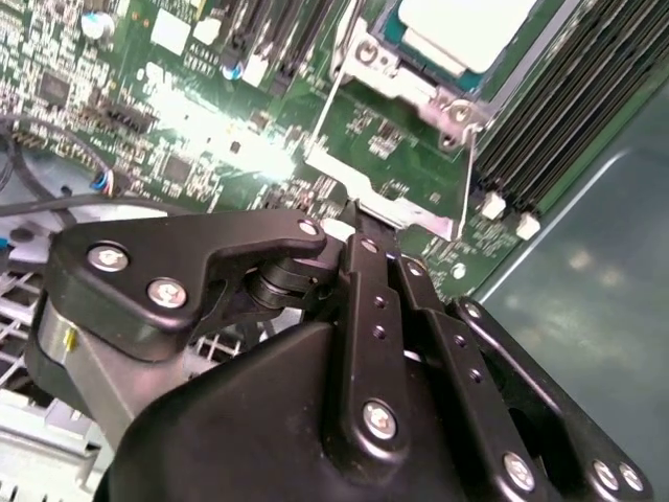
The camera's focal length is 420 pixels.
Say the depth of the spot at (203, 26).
14.5 cm
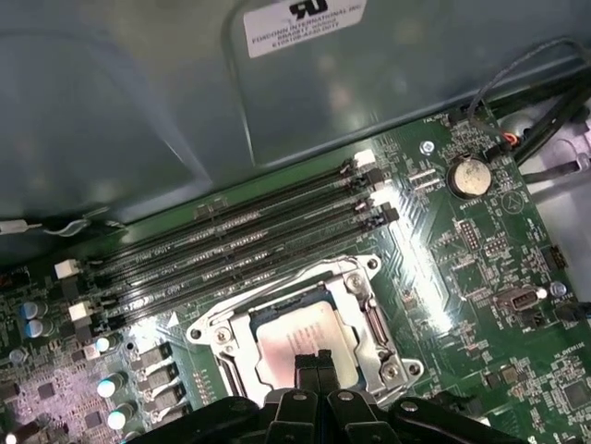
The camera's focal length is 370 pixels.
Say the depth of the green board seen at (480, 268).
19.1 cm
